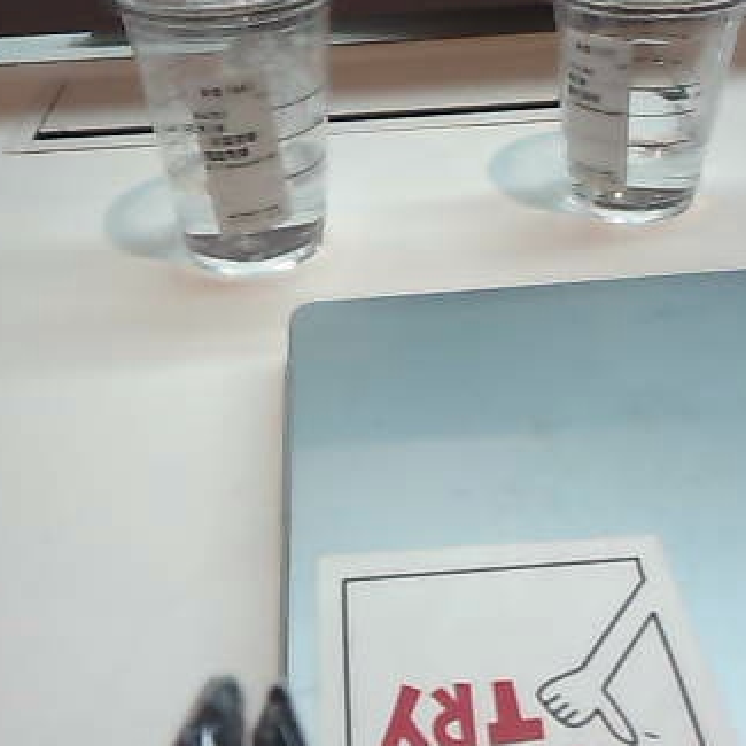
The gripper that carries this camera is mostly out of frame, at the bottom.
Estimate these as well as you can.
The cup at (223, 12) sits on which side of the fingers, left or right?
A) right
B) left
B
How much further along its pointing direction must the tool tip go to reach the level of the cup at (223, 12)?
A) 4.6 cm
B) 32.3 cm
C) 16.9 cm
D) 8.9 cm
B
